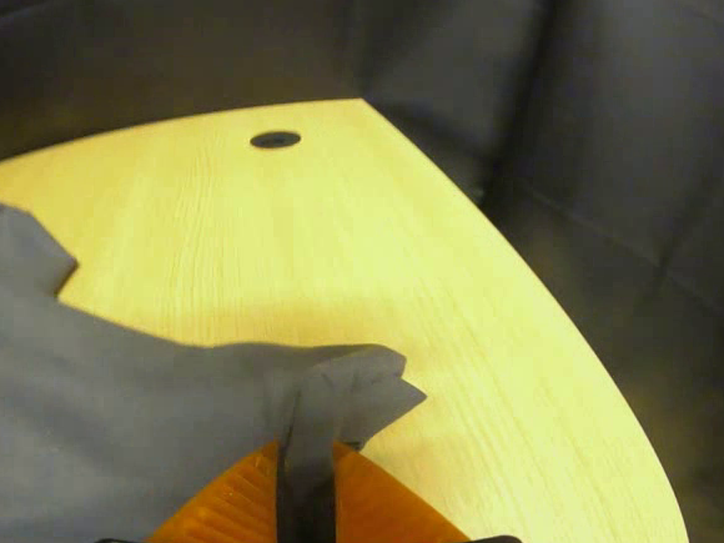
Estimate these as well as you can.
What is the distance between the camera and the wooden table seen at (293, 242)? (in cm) Approximately 25.1 cm.
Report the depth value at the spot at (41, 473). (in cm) Close to 10.6 cm.
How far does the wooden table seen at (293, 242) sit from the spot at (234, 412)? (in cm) That's roughly 13.6 cm.
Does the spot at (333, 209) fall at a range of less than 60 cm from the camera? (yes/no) Yes
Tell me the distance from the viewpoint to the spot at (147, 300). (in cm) Its depth is about 20.5 cm.
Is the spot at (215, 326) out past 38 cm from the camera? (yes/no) No
